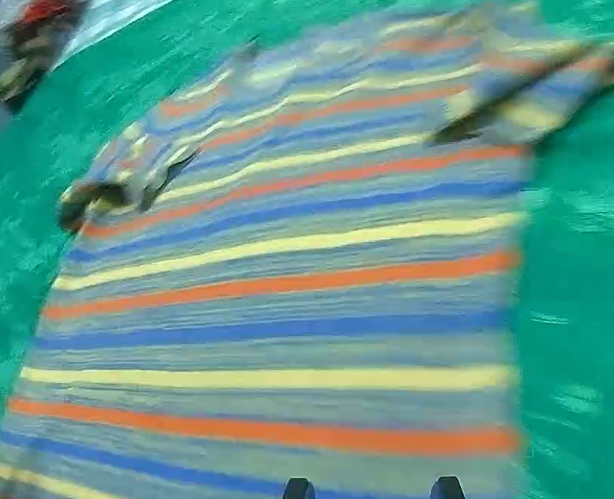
Give me the range from the camera to the spot at x=305, y=68. Tell me briefly.
Somewhere near 0.380 meters.

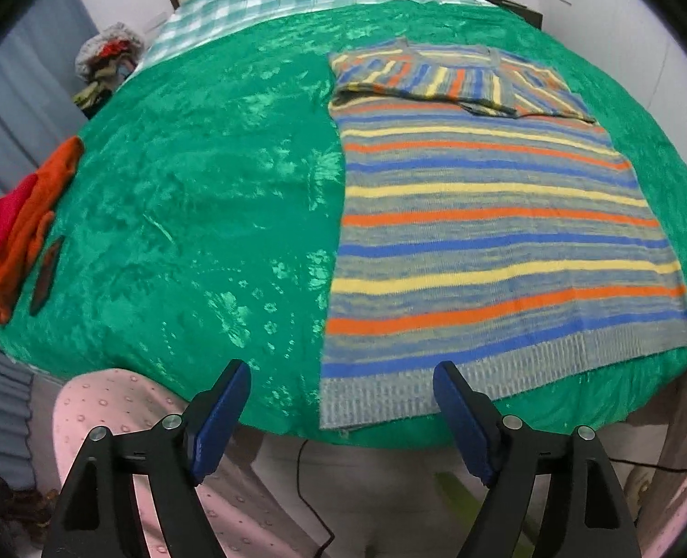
Give me the range from the camera to the spot at x=316, y=500. Tell me briefly.
Somewhere near 0.573 meters.

